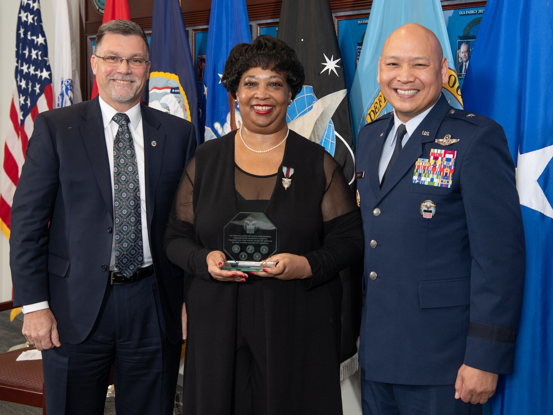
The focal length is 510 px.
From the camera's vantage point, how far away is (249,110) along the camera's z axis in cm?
182

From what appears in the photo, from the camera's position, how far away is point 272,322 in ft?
5.54

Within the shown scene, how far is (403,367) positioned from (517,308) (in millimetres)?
394

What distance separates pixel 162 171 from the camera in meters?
2.03

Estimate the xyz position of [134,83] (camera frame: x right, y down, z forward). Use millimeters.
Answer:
(-563, -494, 2046)

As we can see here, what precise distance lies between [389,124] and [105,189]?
107cm

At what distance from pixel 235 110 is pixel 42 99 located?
1782 mm

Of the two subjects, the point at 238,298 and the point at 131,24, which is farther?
the point at 131,24

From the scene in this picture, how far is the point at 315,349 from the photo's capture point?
1754 mm

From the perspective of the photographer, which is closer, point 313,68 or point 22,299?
point 22,299

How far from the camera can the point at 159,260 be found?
1990 millimetres

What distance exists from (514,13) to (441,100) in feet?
2.62

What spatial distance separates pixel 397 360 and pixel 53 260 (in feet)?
4.28

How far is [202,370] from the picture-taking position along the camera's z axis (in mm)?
1751

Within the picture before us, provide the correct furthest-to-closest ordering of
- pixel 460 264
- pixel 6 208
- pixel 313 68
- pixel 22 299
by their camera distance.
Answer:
pixel 6 208 > pixel 313 68 > pixel 22 299 > pixel 460 264

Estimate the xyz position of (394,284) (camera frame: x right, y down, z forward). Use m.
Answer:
(0.38, 0.25, 1.63)

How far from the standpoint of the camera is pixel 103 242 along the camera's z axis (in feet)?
6.23

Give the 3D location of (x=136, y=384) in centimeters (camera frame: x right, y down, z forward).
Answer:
(-55, 70, 203)

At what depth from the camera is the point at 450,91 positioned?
235 centimetres

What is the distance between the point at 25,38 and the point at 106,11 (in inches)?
33.2

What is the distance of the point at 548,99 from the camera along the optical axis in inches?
79.5

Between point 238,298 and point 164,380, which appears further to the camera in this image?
point 164,380

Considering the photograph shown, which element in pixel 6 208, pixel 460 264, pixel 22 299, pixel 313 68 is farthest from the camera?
pixel 6 208
